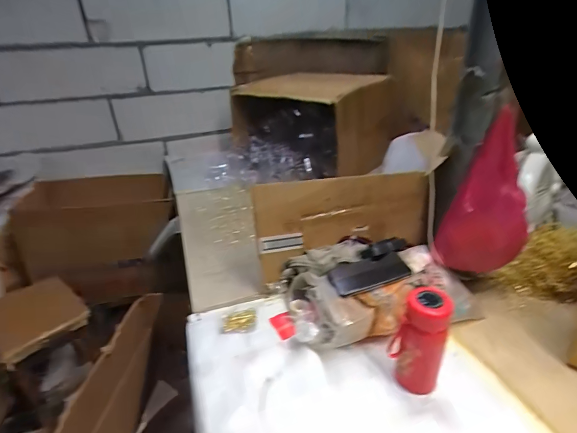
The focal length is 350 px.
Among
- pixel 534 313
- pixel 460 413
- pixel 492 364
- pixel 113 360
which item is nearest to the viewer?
pixel 460 413

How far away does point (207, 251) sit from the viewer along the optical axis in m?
1.030

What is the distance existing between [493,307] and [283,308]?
1.522 ft

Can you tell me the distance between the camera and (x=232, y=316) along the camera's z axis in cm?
74.5

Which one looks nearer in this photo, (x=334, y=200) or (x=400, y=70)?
(x=334, y=200)

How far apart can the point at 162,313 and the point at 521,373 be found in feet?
3.519

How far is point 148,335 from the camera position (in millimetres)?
1242

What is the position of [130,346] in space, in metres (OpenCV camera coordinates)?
(-0.549, 0.453, 1.212)

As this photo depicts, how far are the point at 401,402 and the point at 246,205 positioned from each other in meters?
0.865

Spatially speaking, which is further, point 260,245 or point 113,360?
point 113,360

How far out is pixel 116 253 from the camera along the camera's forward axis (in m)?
1.507

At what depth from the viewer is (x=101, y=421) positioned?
108.5cm

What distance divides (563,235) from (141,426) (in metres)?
1.321

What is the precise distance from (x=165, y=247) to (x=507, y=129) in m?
1.162

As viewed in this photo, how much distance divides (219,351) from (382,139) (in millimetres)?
1239

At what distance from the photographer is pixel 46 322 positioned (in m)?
1.303

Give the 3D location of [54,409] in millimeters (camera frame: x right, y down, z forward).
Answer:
(-898, 743, 1338)

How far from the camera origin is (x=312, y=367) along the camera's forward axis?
63.0cm

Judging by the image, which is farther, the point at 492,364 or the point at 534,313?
the point at 534,313

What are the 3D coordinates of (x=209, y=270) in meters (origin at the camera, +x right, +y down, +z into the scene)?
(-0.217, 0.148, 0.959)

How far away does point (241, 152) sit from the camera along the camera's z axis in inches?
62.02

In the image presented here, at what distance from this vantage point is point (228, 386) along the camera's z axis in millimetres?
598

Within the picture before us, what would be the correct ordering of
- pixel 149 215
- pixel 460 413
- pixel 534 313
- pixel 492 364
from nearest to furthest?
pixel 460 413 < pixel 492 364 < pixel 534 313 < pixel 149 215
